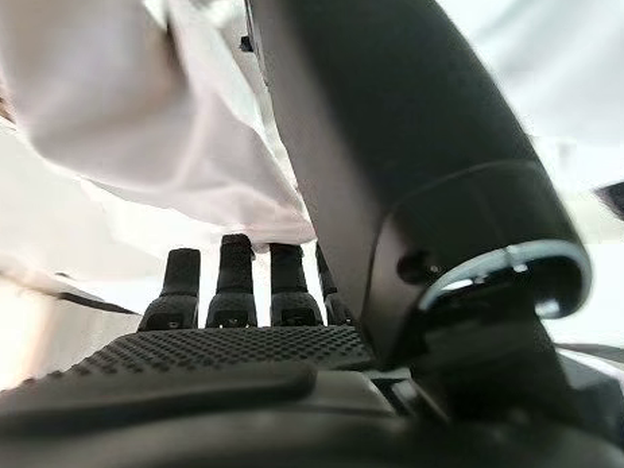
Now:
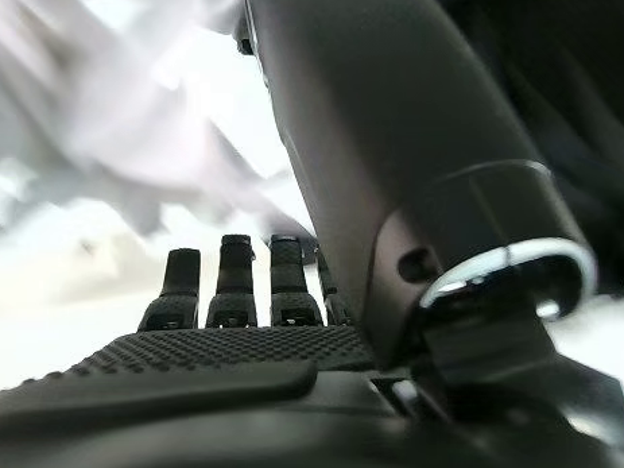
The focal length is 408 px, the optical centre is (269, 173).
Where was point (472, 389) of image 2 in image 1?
on the gripper
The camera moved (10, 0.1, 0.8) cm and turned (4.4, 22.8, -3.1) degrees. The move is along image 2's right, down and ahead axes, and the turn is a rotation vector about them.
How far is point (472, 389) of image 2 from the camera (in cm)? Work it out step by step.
Same point in image 1: it moves with the camera, so can't triangulate
Depth ≈ 4.7 cm
